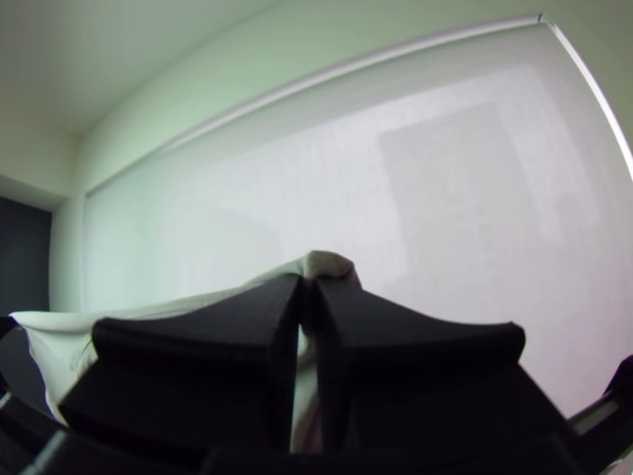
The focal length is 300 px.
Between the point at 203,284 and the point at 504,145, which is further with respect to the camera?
the point at 203,284

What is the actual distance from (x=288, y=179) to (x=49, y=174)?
1.467 m

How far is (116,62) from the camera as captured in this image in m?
0.908

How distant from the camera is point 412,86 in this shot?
62.3 cm

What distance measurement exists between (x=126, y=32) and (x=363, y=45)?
0.910 m

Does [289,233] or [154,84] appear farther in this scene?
[154,84]

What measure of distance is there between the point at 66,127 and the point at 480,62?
6.339ft

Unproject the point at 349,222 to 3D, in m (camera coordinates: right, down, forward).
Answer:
(0.069, -0.030, 0.633)

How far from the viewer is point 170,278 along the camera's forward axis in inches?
31.58

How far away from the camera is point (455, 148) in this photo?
56.9 centimetres

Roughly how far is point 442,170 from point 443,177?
16mm

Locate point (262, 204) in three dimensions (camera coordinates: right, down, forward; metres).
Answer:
(-0.131, -0.079, 0.721)

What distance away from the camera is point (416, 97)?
0.617m

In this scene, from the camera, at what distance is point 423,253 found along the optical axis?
566 millimetres

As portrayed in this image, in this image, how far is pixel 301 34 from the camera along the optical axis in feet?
2.512

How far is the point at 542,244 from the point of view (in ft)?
1.557

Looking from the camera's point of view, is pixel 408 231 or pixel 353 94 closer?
pixel 408 231
